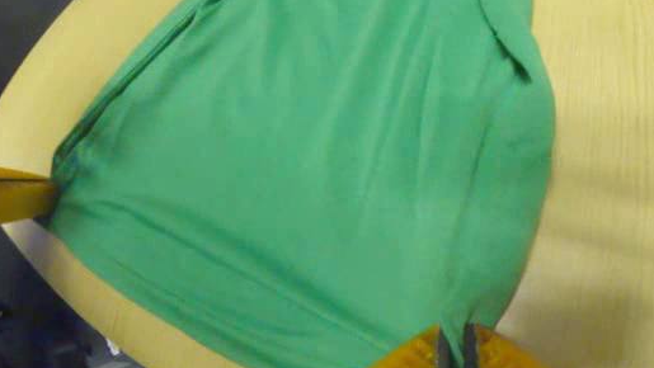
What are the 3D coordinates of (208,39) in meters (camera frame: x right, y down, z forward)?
(-0.095, -0.115, 0.278)

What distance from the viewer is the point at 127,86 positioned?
0.975ft

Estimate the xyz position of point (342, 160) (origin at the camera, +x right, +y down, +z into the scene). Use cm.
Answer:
(0.7, -1.2, 19.2)

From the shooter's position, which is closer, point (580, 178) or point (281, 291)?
point (580, 178)

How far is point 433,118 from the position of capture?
0.596ft

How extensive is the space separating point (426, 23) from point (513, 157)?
0.113 meters

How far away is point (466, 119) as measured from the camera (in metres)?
0.175

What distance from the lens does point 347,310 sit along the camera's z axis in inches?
6.35

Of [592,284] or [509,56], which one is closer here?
[592,284]

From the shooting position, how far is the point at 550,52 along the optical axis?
6.85 inches

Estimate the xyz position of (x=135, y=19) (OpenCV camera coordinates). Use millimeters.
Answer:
(-227, -187, 375)

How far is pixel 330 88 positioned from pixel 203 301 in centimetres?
14.2

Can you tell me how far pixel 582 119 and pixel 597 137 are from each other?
1.2 cm

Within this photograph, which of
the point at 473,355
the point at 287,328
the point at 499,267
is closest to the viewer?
the point at 473,355

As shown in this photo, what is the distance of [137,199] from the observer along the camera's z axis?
0.761ft

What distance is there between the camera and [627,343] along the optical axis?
109mm

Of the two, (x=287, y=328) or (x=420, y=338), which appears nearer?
(x=420, y=338)

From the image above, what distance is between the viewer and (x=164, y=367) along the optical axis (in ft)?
0.616

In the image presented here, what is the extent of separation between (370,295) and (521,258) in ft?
0.206

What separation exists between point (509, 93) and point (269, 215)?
132 mm

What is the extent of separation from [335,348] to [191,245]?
0.311ft

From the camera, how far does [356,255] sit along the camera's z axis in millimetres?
170

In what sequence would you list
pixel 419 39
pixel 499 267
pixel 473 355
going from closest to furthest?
1. pixel 473 355
2. pixel 499 267
3. pixel 419 39
